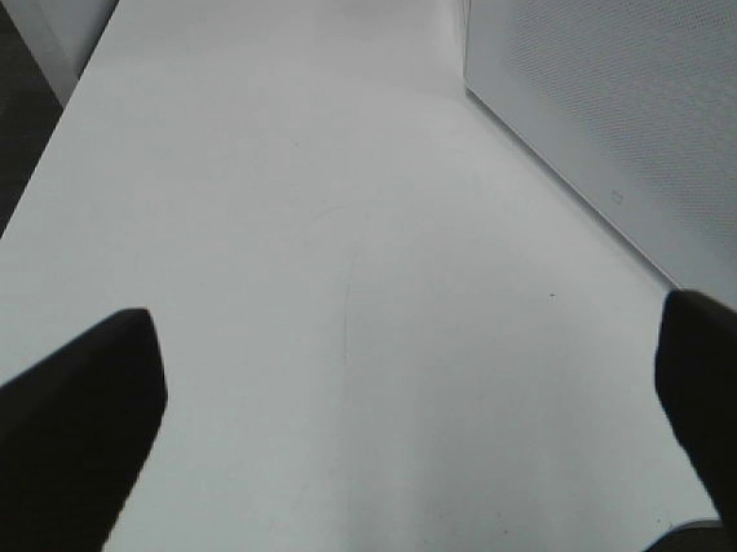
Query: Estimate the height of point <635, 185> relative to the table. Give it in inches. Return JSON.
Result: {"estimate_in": 2.3}
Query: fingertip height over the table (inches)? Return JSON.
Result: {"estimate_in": 9.9}
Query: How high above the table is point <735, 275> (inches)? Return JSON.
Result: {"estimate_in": 2.2}
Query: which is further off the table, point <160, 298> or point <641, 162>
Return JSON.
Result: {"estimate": "point <641, 162>"}
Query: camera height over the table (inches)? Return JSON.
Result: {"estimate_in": 14.3}
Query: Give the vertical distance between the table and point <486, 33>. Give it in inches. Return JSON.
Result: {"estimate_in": 2.9}
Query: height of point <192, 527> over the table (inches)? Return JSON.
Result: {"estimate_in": 0.0}
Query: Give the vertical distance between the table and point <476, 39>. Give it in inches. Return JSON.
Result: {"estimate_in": 2.4}
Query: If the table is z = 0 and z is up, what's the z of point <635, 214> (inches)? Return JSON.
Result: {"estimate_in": 1.4}
